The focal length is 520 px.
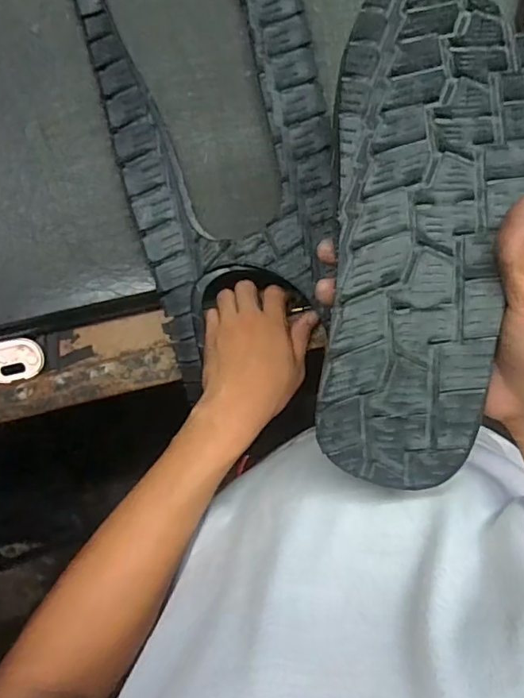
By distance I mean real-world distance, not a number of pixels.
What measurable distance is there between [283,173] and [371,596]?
337 millimetres

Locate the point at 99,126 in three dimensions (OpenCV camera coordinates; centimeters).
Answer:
(-14.4, -20.0, 48.0)

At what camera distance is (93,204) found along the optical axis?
1.583 feet

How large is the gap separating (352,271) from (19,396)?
367mm

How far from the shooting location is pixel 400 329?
283mm

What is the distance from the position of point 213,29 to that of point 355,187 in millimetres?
281

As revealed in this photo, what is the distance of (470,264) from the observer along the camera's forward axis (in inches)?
10.74

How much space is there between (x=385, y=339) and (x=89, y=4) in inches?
15.56

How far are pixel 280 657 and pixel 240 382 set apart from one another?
0.232 meters

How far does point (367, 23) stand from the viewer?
295 millimetres

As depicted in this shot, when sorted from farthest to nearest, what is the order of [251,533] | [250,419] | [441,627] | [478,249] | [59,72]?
1. [59,72]
2. [250,419]
3. [251,533]
4. [478,249]
5. [441,627]

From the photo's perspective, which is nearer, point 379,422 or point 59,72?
point 379,422

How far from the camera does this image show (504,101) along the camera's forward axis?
0.910 ft

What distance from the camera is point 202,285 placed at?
0.472 metres

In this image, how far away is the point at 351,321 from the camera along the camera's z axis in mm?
292

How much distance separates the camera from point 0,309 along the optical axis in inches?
19.28

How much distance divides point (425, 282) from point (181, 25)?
1.154ft

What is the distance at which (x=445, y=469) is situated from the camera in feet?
0.926

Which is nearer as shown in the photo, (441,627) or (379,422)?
(441,627)

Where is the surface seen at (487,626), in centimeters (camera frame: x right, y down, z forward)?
(9.9, 12.0, 22.1)

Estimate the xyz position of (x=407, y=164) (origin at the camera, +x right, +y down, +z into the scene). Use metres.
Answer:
(0.080, -0.101, 0.283)

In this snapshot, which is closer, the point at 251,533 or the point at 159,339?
the point at 251,533

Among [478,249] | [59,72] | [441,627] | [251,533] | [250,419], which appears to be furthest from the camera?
[59,72]
